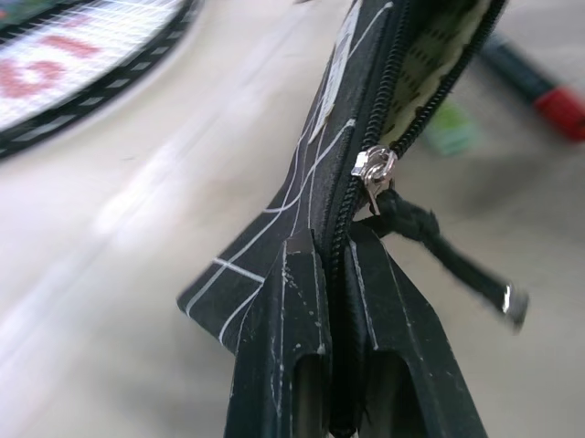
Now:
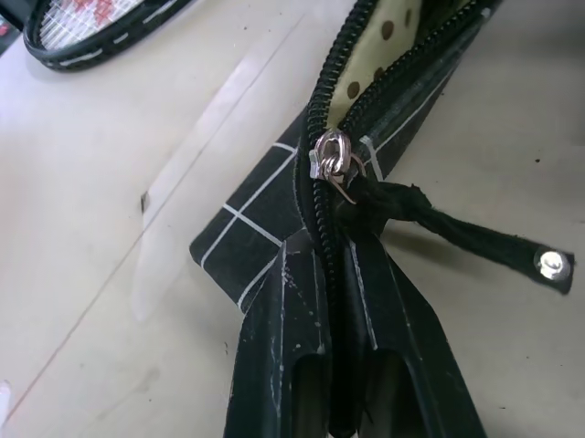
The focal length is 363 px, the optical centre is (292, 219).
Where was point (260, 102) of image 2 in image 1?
[135, 233]
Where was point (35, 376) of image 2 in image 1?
out of view
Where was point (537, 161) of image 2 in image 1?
hidden
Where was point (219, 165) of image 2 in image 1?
[84, 300]
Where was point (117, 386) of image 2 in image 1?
out of view
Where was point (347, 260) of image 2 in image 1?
on the gripper
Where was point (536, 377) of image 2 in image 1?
out of view
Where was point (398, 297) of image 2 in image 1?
on the gripper
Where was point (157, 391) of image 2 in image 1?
out of view
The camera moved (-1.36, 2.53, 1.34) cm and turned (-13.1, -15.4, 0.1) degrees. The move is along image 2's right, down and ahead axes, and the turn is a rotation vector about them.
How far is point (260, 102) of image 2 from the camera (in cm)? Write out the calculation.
In image 1: (135, 233)
Lens distortion: small
With the camera's turn undone = (135, 233) rotated by (13.1, 15.4, -0.1) degrees = (240, 151)
Disparity in y = 151 - 102 = 49 px
Pixels from centre = 151 - 219 = -68 px
Depth = (focal length × move down - pixels from centre × move ahead) / disparity = (363 × 2.53 - (-68) × 1.34) / 49 = (918.39 - (-91.12)) / 49 = 1009.51 / 49 = 20.6 cm
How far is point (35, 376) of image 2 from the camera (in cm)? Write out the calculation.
In image 1: out of view, so can't triangulate
Depth ≈ 17.8 cm
